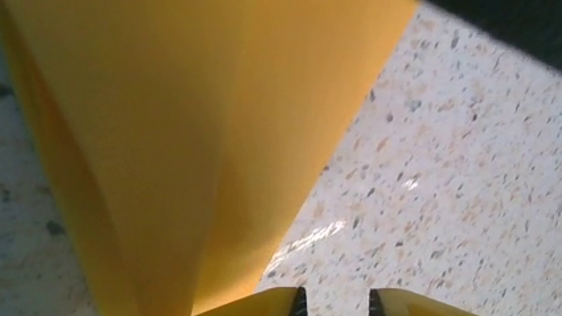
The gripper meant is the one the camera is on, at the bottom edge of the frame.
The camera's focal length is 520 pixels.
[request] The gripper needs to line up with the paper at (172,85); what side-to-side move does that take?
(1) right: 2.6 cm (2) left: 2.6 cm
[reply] 2
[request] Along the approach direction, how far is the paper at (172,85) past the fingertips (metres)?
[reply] 0.007 m.
